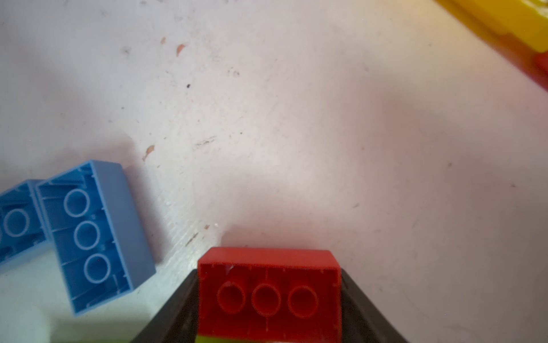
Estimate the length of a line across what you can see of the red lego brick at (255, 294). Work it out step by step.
Real size ≈ 6.0 cm
Edges: (199, 293), (340, 297)
Apparent size = √((340 − 199)² + (297 − 293)²) = 141 px
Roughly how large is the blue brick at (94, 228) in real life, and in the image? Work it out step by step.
Real size ≈ 6.4 cm
Edges: (74, 167), (117, 297)
Apparent size = √((117 − 74)² + (297 − 167)²) = 137 px
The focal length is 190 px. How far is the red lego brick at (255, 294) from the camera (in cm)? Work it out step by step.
Depth = focal length × real size / apparent size = 190 × 6.0 / 141 = 8.1 cm
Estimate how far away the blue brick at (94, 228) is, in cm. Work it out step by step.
Depth = focal length × real size / apparent size = 190 × 6.4 / 137 = 8.9 cm
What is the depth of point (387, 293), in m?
0.109
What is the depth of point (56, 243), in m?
0.094
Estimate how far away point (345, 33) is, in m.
0.118
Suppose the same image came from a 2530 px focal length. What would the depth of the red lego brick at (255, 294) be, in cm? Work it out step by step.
Depth = focal length × real size / apparent size = 2530 × 6.0 / 141 = 107.7 cm
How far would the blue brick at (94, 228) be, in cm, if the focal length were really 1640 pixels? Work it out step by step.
Depth = focal length × real size / apparent size = 1640 × 6.4 / 137 = 76.6 cm
